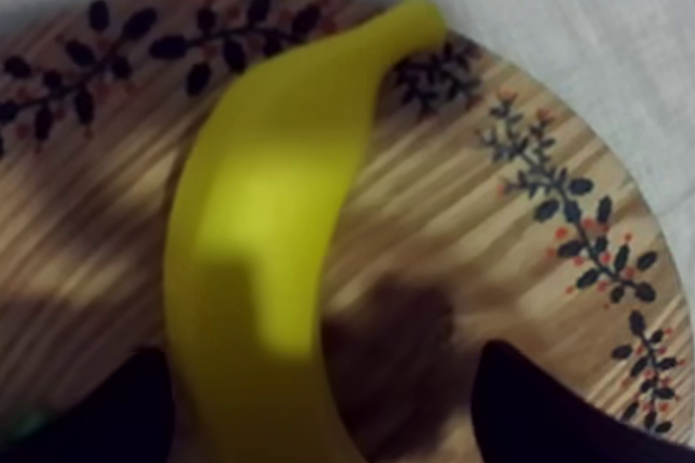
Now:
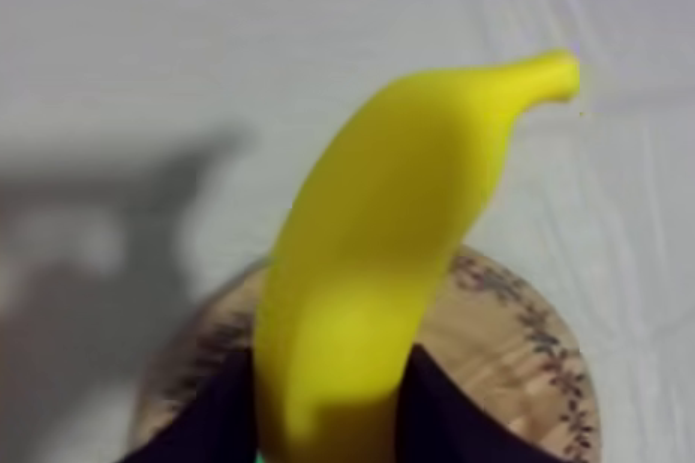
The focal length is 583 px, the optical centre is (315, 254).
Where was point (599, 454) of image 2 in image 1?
[692, 403]
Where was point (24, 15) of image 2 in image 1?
out of view
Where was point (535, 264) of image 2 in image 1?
[504, 7]
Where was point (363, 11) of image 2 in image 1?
out of view
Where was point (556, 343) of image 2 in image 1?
[588, 190]
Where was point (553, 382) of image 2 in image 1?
[587, 281]
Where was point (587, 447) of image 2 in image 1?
[669, 397]
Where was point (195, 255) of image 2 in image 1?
out of view
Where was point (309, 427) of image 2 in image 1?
moved
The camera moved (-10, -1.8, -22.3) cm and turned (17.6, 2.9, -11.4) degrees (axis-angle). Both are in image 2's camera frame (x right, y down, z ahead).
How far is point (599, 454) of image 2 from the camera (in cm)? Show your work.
Same point in image 1: (692, 403)
Lens distortion: too large to triangulate
Estimated depth ≈ 37.4 cm
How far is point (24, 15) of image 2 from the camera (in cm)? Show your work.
Same point in image 1: out of view, so can't triangulate
Estimated depth ≈ 32.1 cm
